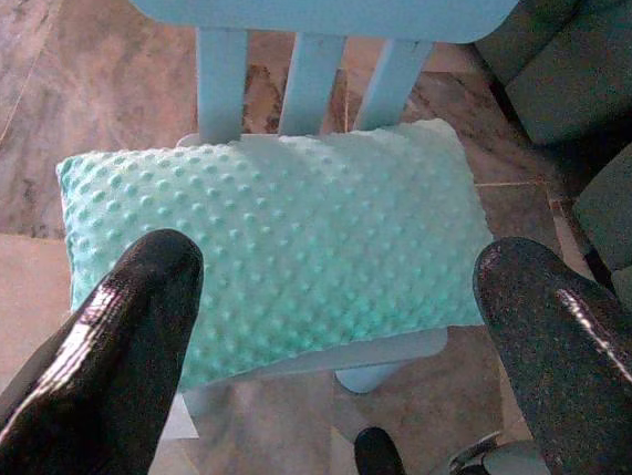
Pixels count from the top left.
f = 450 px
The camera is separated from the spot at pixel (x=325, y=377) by seven hundred fifty-eight millimetres.
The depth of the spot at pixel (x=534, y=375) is eighty-three millimetres.
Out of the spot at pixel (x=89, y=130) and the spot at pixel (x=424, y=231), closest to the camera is the spot at pixel (x=424, y=231).
